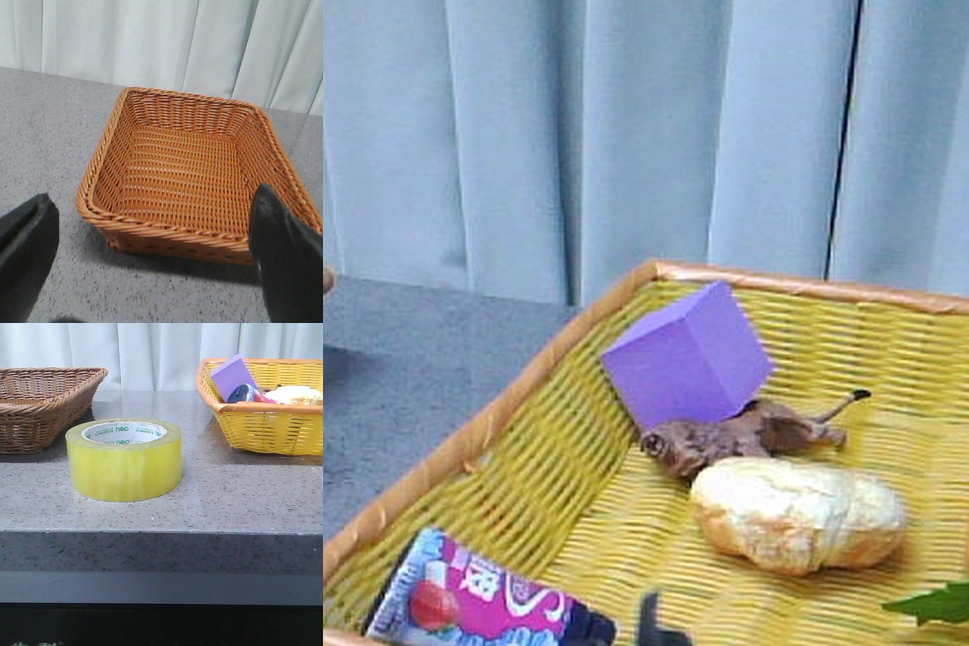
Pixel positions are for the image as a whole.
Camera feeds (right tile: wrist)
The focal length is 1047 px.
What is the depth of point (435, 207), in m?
0.826
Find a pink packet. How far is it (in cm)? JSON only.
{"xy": [486, 608], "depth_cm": 35.7}
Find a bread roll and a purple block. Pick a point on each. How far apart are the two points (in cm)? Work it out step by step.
Bread roll: at (797, 515), depth ≈ 44.8 cm
Purple block: at (682, 356), depth ≈ 53.6 cm
Gap across the image ≈ 8.5 cm
Depth gap = 53.6 - 44.8 = 8.8 cm
Straight-line distance = √(gap across the image² + depth gap²) = √(8.5² + 8.8²) = 12.2 cm
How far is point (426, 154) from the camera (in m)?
0.806
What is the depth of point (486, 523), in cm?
46.2
